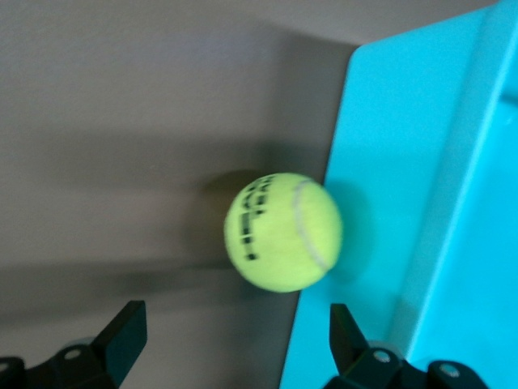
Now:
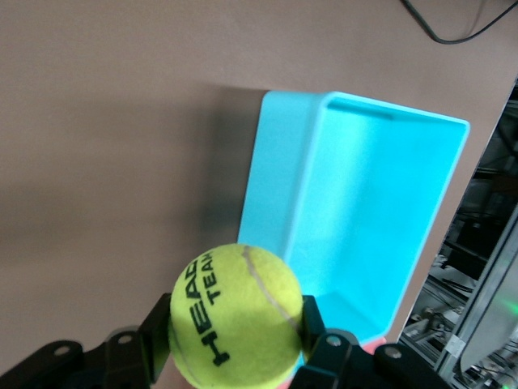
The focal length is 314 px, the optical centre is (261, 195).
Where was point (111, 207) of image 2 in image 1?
[112, 209]
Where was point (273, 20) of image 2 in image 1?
out of view
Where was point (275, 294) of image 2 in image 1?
moved
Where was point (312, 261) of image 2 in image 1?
hidden
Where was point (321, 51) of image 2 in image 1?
out of view
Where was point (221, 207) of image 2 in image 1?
hidden
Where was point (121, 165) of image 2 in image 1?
[129, 140]
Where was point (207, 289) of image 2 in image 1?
moved
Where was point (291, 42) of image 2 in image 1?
out of view
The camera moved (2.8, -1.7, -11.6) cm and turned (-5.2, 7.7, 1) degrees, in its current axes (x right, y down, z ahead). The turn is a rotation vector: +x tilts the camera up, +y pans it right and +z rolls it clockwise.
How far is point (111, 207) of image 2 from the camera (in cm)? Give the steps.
Match in image 1: (112, 209)
Lens distortion: small
Corrected for the turn = (112, 209) rotated by (5.2, -7.7, -1) degrees = (57, 184)
Parallax in x = 57 − 111 = -54 px
Pixels from centre = 57 − 261 = -204 px
Depth = (focal length × move right − pixels from centre × move ahead) ÷ parallax = (314 × 2.8 − (-204) × (-11.6)) ÷ (-54) = (879.2 − 2366.4) ÷ (-54) = -1487.2 ÷ (-54) = 27.5 cm
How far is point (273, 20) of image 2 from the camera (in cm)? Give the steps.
Match in image 1: out of view, so can't triangulate
Depth by eye ≈ 29.4 cm
